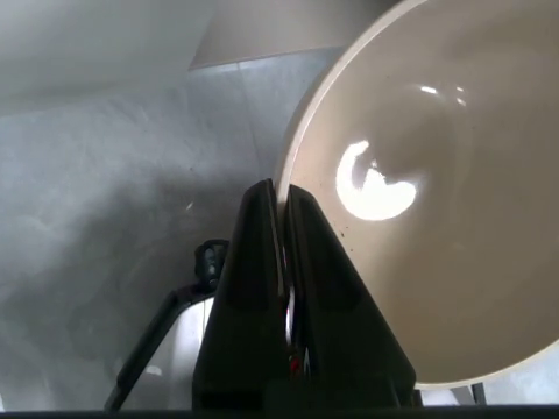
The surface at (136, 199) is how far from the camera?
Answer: 58.4 centimetres
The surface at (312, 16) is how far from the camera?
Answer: 54.8 centimetres
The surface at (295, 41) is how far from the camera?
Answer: 55.4 centimetres
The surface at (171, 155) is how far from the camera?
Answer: 59.7 centimetres
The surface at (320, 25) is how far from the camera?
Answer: 55.5 centimetres
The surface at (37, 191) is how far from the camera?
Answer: 53.0 centimetres
